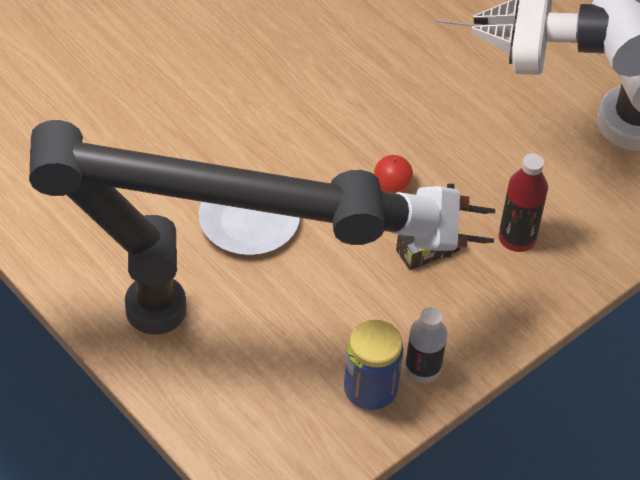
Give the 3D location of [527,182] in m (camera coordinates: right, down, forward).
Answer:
(0.300, -0.083, 2.514)

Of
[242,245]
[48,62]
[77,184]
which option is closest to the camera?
[77,184]

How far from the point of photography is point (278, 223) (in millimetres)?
2633

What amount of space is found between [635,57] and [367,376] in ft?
1.903

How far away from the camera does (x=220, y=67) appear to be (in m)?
2.831

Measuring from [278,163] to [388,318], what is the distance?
1.093 feet

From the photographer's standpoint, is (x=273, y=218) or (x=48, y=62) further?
(x=48, y=62)

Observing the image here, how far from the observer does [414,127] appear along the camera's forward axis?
276.8 centimetres

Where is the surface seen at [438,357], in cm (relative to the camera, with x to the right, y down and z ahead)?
(16.6, 16.4, 243.3)

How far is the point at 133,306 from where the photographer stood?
2.493 metres

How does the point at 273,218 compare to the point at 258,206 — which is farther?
the point at 273,218

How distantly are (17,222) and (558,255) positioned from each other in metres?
0.816

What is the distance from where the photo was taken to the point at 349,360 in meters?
2.380

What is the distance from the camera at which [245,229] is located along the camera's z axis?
8.613 feet

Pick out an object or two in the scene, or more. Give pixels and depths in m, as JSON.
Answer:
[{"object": "jar", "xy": [373, 364], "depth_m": 2.352}]

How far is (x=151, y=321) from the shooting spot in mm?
2481

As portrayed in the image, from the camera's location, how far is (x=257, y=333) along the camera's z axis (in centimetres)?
251.6

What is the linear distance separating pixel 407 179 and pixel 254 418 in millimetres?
465
